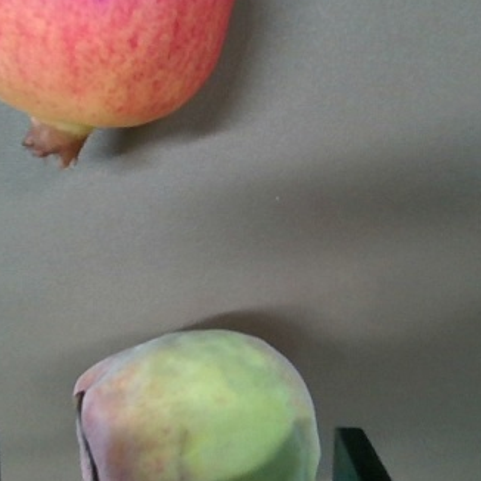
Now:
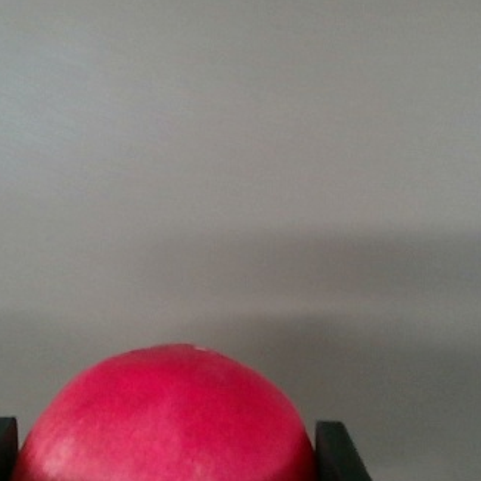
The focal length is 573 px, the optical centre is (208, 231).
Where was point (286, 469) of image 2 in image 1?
moved
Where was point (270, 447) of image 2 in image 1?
moved
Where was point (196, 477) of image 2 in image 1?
moved
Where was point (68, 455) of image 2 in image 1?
moved
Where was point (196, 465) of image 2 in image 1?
moved
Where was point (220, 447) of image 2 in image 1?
moved
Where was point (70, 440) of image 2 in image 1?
moved
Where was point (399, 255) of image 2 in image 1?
out of view
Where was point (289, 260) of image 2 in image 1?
out of view
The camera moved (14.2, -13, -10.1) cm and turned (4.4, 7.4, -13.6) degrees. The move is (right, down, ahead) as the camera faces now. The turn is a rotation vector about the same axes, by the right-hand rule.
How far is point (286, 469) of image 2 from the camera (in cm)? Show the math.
Same point in image 1: it moved, so can't triangulate
Depth by eye ≈ 13.5 cm
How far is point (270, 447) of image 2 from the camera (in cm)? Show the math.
Same point in image 1: it moved, so can't triangulate
Depth by eye ≈ 13.5 cm
